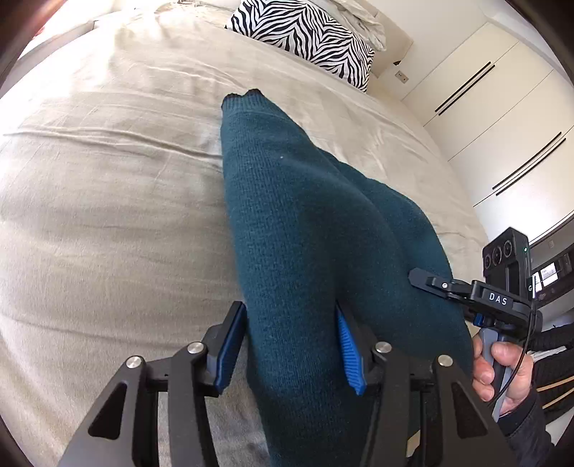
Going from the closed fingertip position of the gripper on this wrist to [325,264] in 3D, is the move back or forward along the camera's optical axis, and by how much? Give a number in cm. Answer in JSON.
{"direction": "back", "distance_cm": 2.7}

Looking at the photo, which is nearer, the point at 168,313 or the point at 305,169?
the point at 168,313

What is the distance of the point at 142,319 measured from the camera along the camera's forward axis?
90mm

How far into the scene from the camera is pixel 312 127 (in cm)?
27.3

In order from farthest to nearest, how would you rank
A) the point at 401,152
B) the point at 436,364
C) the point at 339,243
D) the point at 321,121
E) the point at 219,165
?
the point at 401,152 > the point at 321,121 > the point at 219,165 > the point at 339,243 > the point at 436,364

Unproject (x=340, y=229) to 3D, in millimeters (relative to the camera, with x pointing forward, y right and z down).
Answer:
(119, 30, -9)

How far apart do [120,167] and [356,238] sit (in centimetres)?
16.6

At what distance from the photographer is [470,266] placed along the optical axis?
0.409m

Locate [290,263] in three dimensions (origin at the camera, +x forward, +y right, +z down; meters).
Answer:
(0.094, 0.002, 0.007)

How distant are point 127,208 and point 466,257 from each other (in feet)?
2.097

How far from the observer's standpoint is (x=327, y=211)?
4.56 inches

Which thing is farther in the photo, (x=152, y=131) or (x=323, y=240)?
(x=152, y=131)

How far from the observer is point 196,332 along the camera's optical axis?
0.104m

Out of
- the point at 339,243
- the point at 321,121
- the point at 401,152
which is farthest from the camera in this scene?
the point at 401,152

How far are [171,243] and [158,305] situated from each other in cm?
3.7

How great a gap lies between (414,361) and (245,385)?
88 mm

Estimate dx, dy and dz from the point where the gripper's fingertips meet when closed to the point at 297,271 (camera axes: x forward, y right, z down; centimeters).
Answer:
(-3.7, 0.5, -2.4)

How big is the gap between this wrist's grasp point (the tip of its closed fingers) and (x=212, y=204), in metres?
0.082

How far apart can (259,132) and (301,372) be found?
0.441ft

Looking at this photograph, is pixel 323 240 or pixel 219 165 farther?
pixel 219 165

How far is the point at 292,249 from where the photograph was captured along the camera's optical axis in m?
0.096

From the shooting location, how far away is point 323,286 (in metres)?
0.097

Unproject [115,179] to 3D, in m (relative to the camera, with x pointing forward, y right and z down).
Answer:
(0.108, -0.114, -0.045)

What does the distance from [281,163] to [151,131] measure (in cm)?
12.1

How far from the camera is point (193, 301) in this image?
110 mm

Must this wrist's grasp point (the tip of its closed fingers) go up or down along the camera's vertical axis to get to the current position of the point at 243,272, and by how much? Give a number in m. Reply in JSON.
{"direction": "up", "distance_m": 0.023}

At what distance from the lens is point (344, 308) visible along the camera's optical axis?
9.8 cm
